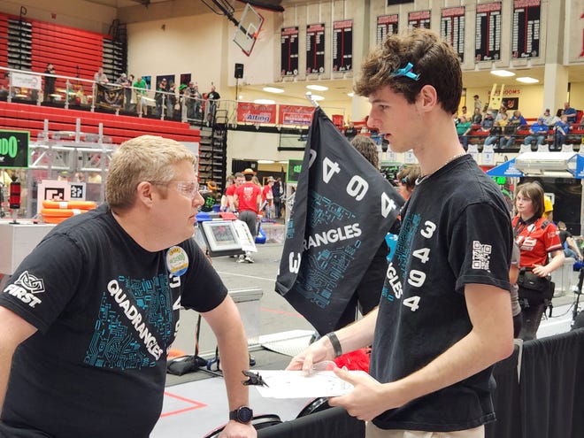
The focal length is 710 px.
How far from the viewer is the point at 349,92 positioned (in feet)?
97.0

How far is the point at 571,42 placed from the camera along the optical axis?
71.6 ft

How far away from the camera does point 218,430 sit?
2064 mm

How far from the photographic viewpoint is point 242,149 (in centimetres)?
2741

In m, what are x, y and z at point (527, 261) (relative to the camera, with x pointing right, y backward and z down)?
(1.98, -5.98, 0.36)

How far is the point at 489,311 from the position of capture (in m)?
1.46

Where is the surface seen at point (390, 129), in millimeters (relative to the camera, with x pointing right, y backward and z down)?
(224, -1623, -203)

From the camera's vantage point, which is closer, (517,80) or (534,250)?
(534,250)

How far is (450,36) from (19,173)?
1513cm

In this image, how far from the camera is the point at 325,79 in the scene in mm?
26969

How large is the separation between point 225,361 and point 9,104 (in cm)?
1967

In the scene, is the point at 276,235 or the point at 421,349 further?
the point at 276,235

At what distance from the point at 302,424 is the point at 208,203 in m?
11.2

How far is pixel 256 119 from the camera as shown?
27172 mm

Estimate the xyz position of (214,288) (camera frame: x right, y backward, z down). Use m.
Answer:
(-0.22, -2.03, 0.20)

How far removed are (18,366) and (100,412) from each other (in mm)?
235

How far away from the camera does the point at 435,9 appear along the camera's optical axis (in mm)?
24094

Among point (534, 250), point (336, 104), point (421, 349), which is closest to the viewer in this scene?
point (421, 349)

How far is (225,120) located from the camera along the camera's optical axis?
2680cm

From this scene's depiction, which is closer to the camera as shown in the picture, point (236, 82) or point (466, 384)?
point (466, 384)

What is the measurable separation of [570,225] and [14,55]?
72.8 ft

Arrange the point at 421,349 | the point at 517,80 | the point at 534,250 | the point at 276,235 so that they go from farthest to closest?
the point at 517,80 > the point at 276,235 > the point at 534,250 > the point at 421,349

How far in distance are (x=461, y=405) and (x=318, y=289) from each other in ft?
5.74
